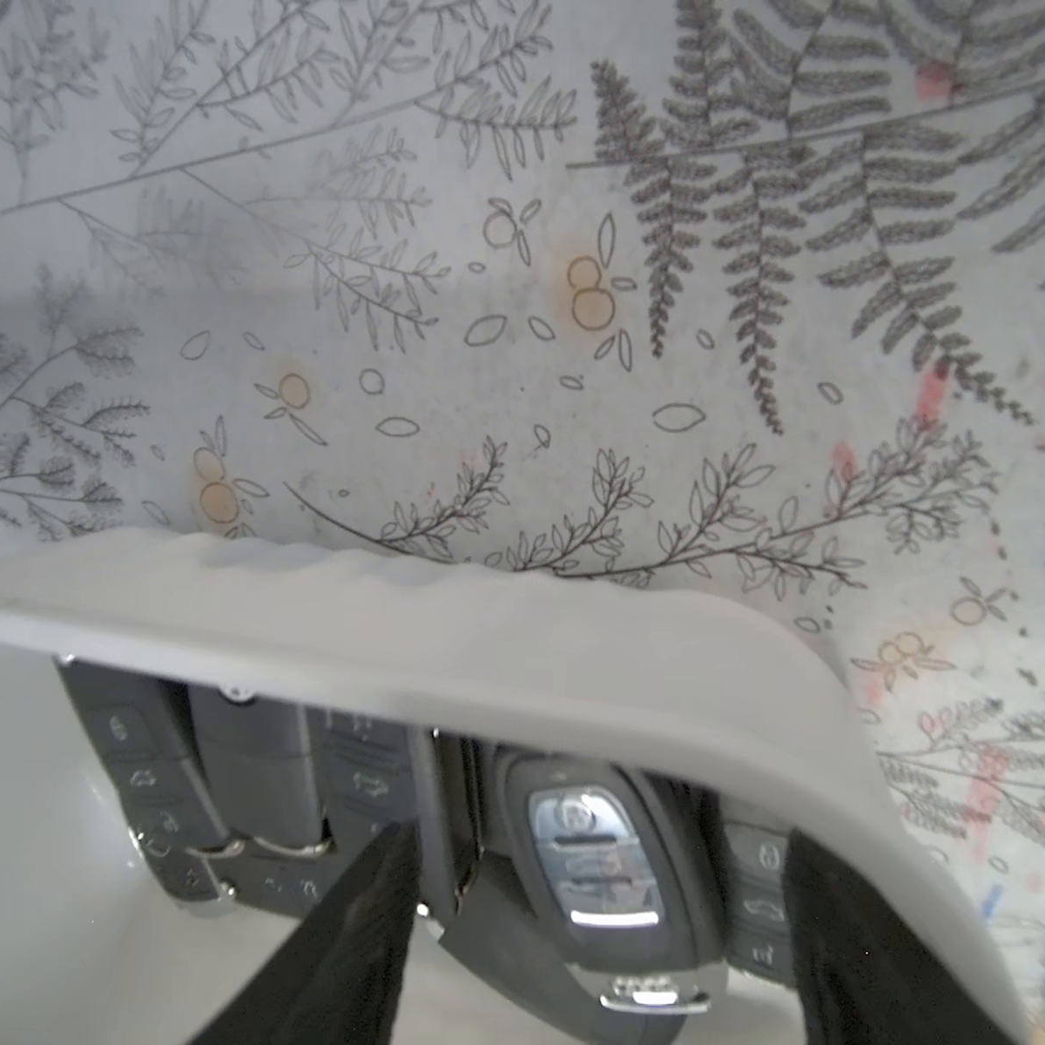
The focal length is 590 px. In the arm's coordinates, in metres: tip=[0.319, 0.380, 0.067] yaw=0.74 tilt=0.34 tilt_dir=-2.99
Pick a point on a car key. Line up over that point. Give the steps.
Car key: pixel (602, 868)
Spot straight below the gripper: (661, 688)
Gap right in the image ≈ -0.006 m
Gap up in the image ≈ -0.024 m
Image right, in the arm's axes = (cos(yaw), sin(yaw)) = (cos(0.74), sin(0.74)) = (0.738, 0.674)
Image up, in the arm's axes = (-sin(yaw), cos(yaw)) = (-0.674, 0.738)
Move = gap right * image right + gap up * image up = -0.006 * (0.738, 0.674) + (-0.024) * (-0.674, 0.738) = (0.012, -0.022) m
Target = tip + move = (0.319, 0.380) + (0.012, -0.022) = (0.331, 0.358) m
Distance to move = sqrt(0.012^2 + (-0.022)^2) = 0.025 m
Lined up already (within 0.02 m)? 0.025 >= 0.02, so no
